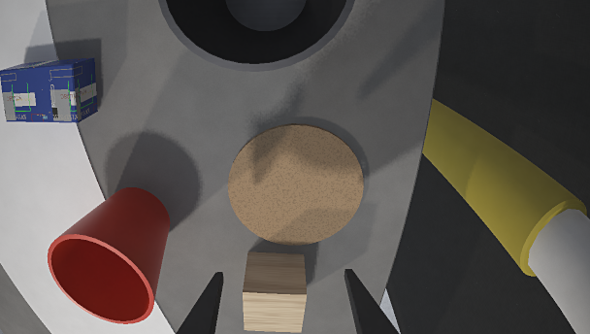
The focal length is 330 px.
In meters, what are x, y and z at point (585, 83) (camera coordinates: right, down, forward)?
(0.392, -0.119, 0.310)

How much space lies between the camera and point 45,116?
0.17m

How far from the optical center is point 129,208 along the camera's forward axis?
19.1 centimetres

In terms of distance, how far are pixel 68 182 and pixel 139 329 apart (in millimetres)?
179

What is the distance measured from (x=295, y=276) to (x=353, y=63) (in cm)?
15.1

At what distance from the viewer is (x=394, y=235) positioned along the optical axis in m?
0.25

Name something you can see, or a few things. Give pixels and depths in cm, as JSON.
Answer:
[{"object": "block", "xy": [274, 292], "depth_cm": 21.1}, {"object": "coaster", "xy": [295, 184], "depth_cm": 22.1}, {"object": "box", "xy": [49, 91], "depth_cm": 16.0}, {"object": "cup", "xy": [103, 271], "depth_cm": 20.1}]

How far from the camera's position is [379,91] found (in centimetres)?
19.9

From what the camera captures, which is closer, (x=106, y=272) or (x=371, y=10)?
(x=371, y=10)

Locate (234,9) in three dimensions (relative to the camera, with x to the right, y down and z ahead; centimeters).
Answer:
(-3.4, -9.1, 17.2)

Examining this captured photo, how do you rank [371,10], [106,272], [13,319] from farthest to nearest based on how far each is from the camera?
1. [13,319]
2. [106,272]
3. [371,10]

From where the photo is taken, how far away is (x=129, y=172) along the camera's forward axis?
0.22 metres

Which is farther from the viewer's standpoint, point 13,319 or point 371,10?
point 13,319

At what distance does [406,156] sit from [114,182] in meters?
0.21

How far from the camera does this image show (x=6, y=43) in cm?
16.6

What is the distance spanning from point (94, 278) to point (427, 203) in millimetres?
812

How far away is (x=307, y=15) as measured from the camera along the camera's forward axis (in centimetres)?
15.8

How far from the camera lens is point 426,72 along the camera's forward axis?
0.19 meters
